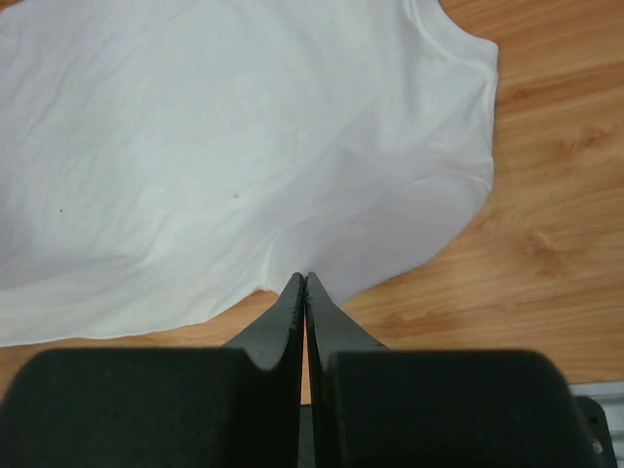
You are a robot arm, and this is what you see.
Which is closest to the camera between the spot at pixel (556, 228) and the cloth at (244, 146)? The spot at pixel (556, 228)
